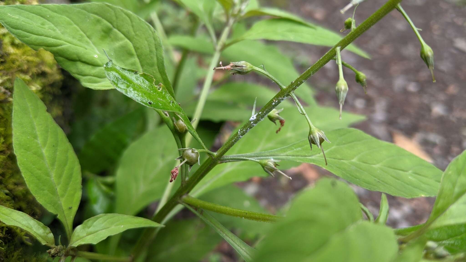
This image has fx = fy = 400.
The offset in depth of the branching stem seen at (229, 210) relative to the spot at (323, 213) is 4.6 cm.
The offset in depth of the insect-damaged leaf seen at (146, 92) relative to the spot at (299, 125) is -7.3 cm.
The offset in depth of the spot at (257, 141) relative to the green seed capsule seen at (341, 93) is 7.1 cm.
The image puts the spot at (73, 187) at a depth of 13.8 cm.
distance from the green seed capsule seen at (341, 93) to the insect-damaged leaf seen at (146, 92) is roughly 5.6 cm
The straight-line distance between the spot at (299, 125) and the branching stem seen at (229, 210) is 7.6 cm.
